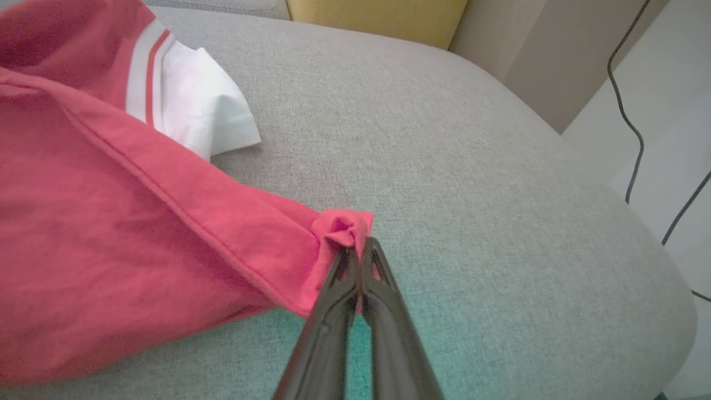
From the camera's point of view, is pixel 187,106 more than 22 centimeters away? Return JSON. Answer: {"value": false}
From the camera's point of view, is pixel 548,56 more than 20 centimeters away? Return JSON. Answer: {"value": true}
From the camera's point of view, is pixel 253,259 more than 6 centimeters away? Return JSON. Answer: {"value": true}
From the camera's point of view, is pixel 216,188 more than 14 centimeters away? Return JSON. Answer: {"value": false}
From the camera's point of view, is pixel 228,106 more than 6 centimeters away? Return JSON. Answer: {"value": true}
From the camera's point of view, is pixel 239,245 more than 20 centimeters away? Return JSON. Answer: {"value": false}
